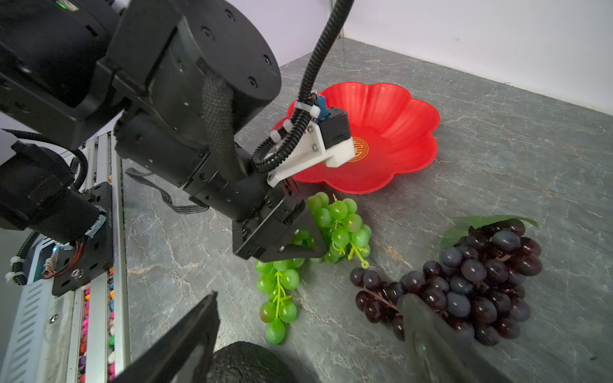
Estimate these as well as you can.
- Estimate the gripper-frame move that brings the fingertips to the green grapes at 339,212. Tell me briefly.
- It's 1.4 in right, 1.6 in down and 5.2 in forward.
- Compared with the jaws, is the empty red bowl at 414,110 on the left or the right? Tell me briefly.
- The answer is right.
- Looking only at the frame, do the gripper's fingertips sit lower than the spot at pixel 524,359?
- No.
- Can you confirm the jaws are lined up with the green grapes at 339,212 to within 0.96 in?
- No.
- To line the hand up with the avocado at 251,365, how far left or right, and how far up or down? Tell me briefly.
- The offset is 1.8 in left and 4.5 in down.
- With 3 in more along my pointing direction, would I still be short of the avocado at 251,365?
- No.
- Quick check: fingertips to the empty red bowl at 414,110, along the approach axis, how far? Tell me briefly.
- That'd be 11.6 in.
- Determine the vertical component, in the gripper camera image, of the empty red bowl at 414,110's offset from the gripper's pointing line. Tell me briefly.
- Approximately 1.2 in up.
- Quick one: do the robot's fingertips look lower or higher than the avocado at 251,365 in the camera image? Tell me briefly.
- In the camera image, the robot's fingertips appear higher than the avocado at 251,365.
